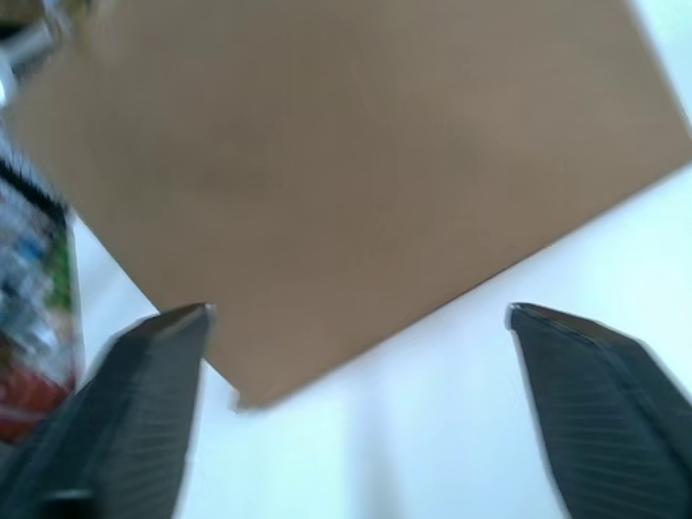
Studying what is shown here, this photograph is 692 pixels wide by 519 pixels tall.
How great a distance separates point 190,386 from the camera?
86 mm

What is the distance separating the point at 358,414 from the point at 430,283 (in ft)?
0.186

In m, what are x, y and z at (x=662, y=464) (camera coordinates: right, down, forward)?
(0.035, 0.023, 0.059)

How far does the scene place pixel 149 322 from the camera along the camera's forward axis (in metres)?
0.085

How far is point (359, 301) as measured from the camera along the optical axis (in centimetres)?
20.8

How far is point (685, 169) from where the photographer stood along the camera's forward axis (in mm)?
185

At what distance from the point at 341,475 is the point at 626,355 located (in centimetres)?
13.7

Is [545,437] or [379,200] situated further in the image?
[379,200]

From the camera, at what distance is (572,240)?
19.3cm

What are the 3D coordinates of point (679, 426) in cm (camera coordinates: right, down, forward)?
(3.8, 1.9, 6.1)

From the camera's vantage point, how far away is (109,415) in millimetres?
60

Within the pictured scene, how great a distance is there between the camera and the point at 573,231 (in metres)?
0.196

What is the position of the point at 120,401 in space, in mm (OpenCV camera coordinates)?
(-26, 17, 62)

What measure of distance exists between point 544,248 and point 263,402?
13.0 cm

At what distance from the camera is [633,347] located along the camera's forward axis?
0.075 metres

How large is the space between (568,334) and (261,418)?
17.8 cm

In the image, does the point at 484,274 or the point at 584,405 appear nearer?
the point at 584,405

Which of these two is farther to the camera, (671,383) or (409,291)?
(409,291)

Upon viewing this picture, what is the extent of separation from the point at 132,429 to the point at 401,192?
0.455 feet

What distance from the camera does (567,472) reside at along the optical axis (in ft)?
0.258

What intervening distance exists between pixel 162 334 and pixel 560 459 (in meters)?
0.062
